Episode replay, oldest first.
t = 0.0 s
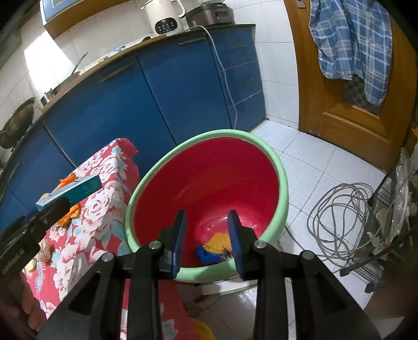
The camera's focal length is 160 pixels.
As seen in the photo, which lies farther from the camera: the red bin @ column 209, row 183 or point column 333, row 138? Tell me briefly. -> The more distant is point column 333, row 138.
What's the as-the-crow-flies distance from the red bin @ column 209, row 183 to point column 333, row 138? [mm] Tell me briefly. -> 956 mm or so.
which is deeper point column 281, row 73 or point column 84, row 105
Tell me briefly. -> The more distant is point column 281, row 73.
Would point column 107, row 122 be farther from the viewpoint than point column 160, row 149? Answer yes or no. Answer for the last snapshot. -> No.
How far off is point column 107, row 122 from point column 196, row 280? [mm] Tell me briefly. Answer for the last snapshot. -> Looks like 651 mm.
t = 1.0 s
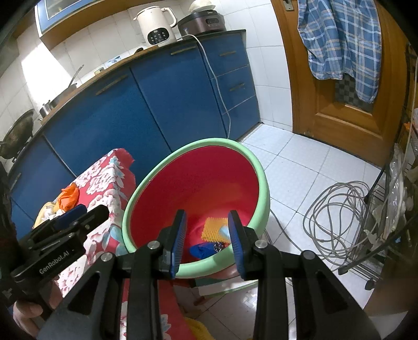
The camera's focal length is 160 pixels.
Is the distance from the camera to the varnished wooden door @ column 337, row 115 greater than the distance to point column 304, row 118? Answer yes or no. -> No.
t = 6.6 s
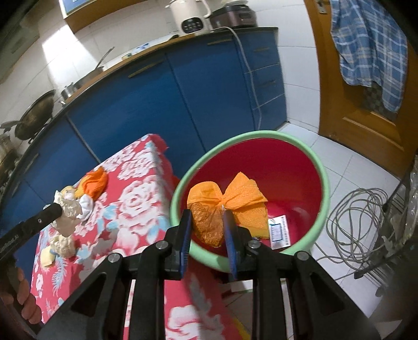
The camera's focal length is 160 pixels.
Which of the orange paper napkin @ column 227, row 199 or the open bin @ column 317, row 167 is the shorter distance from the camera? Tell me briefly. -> The orange paper napkin is the nearer one.
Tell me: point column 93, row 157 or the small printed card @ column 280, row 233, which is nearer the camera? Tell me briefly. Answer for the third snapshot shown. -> The nearer one is the small printed card @ column 280, row 233.
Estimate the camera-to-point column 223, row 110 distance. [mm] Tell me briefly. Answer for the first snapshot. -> The depth is 894 mm.
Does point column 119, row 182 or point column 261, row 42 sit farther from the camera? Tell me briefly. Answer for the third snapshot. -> Point column 261, row 42 is further away.
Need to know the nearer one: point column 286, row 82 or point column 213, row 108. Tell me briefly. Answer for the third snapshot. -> The closer one is point column 213, row 108.
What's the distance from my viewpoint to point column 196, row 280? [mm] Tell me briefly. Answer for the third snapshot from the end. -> Roughly 136 mm.
